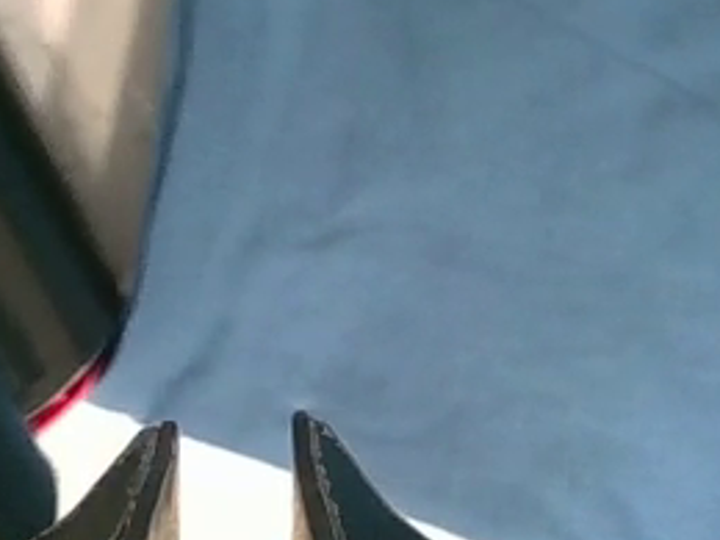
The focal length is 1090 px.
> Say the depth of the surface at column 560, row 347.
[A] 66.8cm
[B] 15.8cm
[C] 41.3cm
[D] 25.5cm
[D]
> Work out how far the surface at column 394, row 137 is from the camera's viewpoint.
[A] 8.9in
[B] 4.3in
[A]
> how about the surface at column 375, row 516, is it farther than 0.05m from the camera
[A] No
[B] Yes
[B]
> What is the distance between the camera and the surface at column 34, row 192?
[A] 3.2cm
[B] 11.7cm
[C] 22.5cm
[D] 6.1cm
[C]
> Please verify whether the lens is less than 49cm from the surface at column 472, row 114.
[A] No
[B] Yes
[B]
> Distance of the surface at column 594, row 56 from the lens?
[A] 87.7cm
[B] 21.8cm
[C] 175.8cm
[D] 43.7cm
[B]
